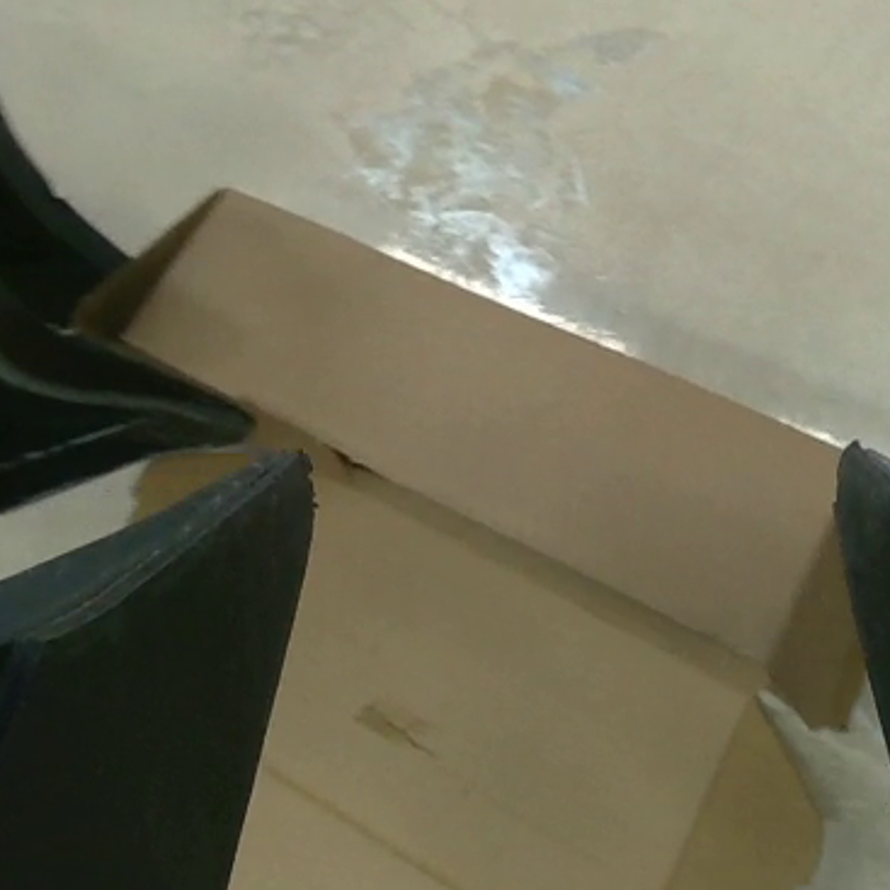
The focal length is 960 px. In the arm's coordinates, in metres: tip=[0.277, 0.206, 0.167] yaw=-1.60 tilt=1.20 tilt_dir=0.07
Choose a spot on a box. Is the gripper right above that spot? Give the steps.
Box: pixel (624, 512)
Going straight down, the gripper lands at: (636, 515)
Gap right in the picture ≈ -0.003 m
Gap up in the picture ≈ 0.000 m
Picture right, in the arm's axes = (cos(yaw), sin(yaw)) = (cos(-1.60), sin(-1.60)) = (-0.029, -1.000)
Picture up, in the arm's axes = (-sin(yaw), cos(yaw)) = (1.000, -0.029)
Move = gap right * picture right + gap up * picture up = -0.003 * (-0.029, -1.000) + 0.000 * (1.000, -0.029) = (0.000, 0.003) m
Target = tip + move = (0.277, 0.206) + (0.000, 0.003) = (0.277, 0.209) m
Length of the move = sqrt(0.000^2 + 0.003^2) = 0.003 m
Lined up (within 0.02 m)? 0.003 < 0.02, so yes
